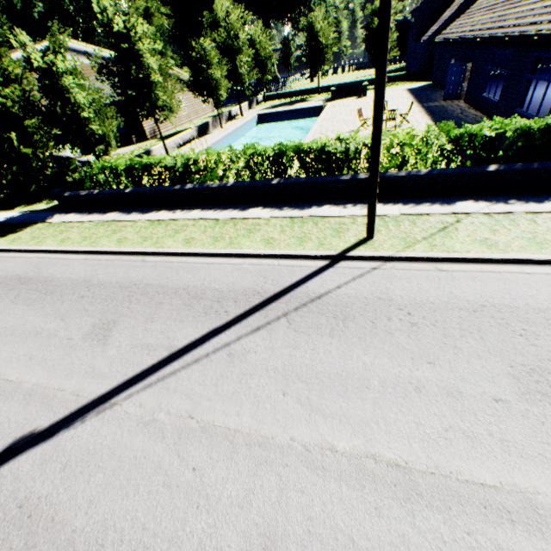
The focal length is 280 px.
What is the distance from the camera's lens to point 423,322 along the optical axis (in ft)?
16.6

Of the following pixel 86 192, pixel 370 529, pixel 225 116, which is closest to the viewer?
pixel 370 529

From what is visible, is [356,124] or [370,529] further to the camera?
[356,124]

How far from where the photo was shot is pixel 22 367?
567 cm

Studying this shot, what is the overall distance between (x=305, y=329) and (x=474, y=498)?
10.3 feet

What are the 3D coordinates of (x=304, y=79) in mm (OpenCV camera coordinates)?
(6144, -41723, 58688)

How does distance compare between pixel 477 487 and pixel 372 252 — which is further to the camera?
pixel 372 252

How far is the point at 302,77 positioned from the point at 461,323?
71133 millimetres

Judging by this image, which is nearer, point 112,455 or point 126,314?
point 112,455

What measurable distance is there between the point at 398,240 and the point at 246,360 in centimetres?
483

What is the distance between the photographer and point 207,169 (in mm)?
10883

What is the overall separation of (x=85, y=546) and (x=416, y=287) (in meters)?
6.48

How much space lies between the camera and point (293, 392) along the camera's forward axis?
14.3 feet

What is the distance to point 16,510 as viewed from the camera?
144 inches

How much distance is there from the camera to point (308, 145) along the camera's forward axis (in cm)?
928

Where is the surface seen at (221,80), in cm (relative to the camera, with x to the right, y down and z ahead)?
(-439, -1593, 2250)

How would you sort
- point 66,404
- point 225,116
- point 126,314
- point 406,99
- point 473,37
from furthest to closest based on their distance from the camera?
point 225,116
point 406,99
point 473,37
point 126,314
point 66,404

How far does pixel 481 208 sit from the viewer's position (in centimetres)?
763

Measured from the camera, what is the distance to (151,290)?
7129 millimetres

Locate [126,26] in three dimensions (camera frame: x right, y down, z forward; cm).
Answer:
(-771, -1294, 1430)

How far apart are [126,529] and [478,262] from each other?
766cm

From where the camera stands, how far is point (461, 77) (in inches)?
742

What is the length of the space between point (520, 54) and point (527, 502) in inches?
672
